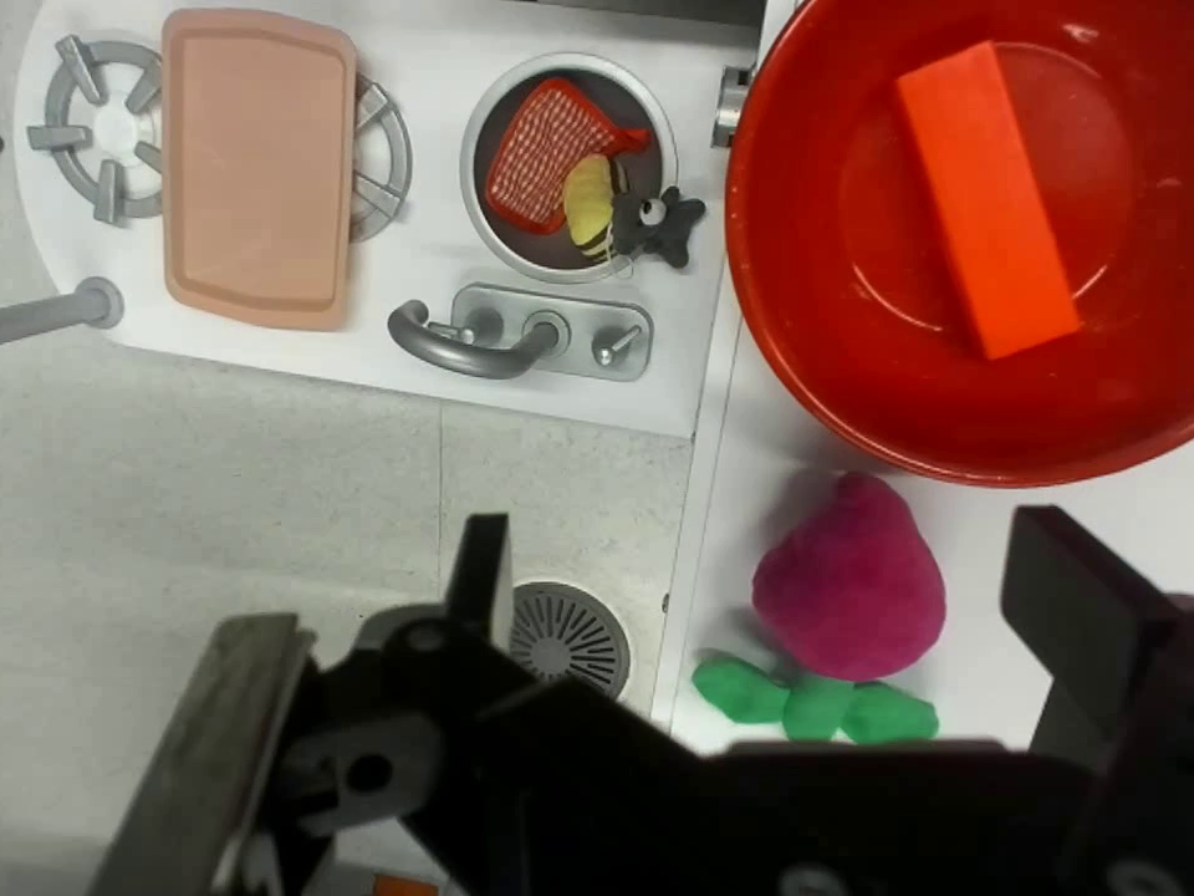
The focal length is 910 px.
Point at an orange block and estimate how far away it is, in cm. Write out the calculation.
Position in the image: (991, 200)
Edges: (942, 60), (1033, 346)
Apparent size = sqrt((1033 - 942)^2 + (346 - 60)^2) = 300 px
Real size: about 8.9 cm
Distance = focal length * real size / apparent size = 910 * 8.9 / 300 = 27.0 cm
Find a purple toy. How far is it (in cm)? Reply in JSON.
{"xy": [848, 579], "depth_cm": 29.1}
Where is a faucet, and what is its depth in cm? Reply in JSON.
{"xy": [481, 355], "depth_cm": 56.8}
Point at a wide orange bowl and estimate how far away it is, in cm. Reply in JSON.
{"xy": [1173, 397], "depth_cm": 25.9}
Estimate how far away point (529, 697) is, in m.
0.096
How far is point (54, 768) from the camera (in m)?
1.549
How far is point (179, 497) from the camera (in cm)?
134.8
